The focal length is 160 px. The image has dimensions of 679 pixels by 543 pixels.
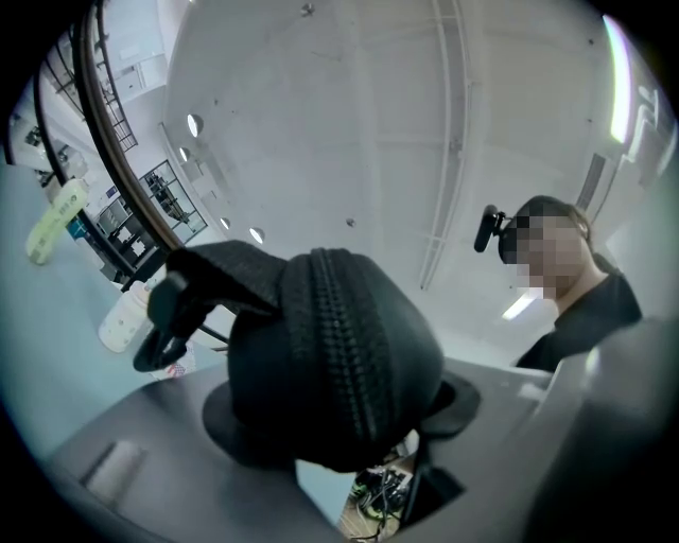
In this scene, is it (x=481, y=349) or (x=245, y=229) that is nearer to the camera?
(x=481, y=349)

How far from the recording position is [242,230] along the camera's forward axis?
5.81m

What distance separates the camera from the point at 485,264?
7.396ft

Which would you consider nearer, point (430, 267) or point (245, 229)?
point (430, 267)

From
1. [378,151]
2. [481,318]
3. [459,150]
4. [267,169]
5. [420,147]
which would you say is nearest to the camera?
[459,150]

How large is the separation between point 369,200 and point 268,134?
111.77 inches

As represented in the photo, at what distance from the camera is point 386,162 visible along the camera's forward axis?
86.73 inches

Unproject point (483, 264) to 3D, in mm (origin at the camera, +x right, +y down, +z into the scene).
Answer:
(2434, -111, 2284)

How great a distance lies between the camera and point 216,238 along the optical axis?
19.943 feet

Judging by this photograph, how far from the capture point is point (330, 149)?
250.6cm

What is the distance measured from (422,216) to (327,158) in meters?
2.09

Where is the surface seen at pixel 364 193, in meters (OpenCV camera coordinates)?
(0.382, -1.481, 2.860)

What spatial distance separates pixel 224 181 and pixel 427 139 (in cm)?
686.3

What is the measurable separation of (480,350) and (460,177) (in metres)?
3.14

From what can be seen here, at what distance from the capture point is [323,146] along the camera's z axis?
2.54m

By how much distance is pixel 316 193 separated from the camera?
3.53 metres

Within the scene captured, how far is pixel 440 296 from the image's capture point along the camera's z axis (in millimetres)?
3323
